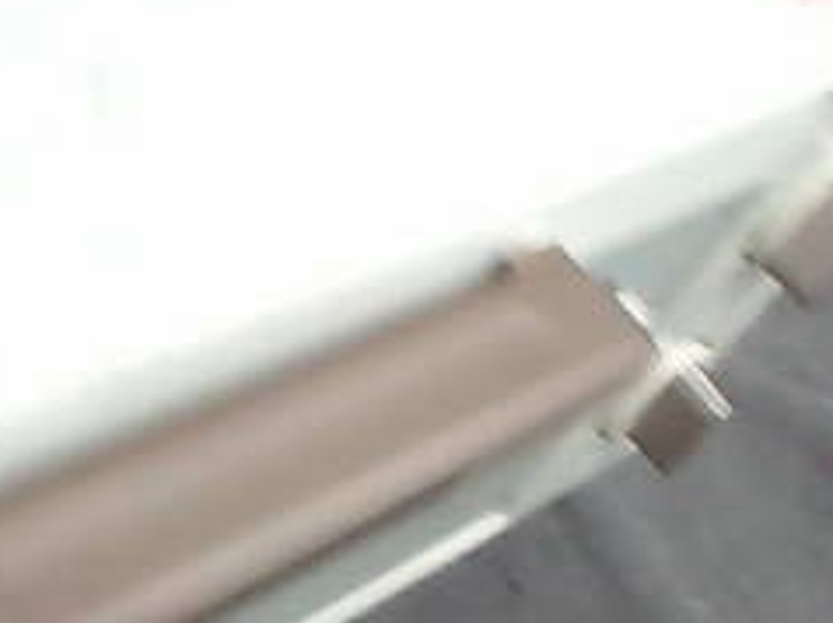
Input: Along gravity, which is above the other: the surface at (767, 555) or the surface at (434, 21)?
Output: surface at (434, 21)
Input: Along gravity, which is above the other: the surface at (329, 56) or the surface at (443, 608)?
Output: surface at (329, 56)
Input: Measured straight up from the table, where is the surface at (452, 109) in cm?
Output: 20.0
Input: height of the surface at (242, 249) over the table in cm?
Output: 19.9
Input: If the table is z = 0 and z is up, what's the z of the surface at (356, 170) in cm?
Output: 20.0
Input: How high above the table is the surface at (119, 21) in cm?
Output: 20.0
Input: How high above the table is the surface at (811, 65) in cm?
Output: 20.2
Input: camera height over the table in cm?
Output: 35.5
